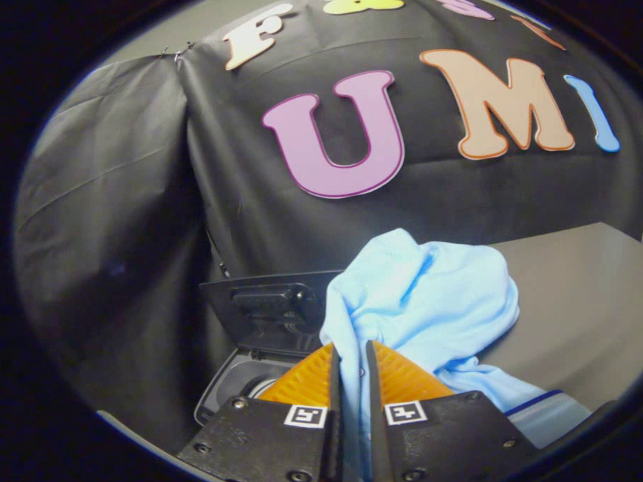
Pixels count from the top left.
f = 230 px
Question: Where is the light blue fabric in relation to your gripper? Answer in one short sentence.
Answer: The light blue fabric is held between the gripper's fingers.

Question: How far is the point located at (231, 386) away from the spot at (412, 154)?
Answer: 24.6 in

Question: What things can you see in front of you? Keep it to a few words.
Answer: Light blue cloth, black curtain, colourful letters, dark lidded object, grey surface

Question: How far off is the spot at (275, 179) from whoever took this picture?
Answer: 19.8 in

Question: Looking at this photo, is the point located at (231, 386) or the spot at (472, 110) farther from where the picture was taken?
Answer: the point located at (231, 386)

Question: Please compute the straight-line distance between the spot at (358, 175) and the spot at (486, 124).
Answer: 11.1 in

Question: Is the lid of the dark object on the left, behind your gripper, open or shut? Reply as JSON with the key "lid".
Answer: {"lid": "open"}

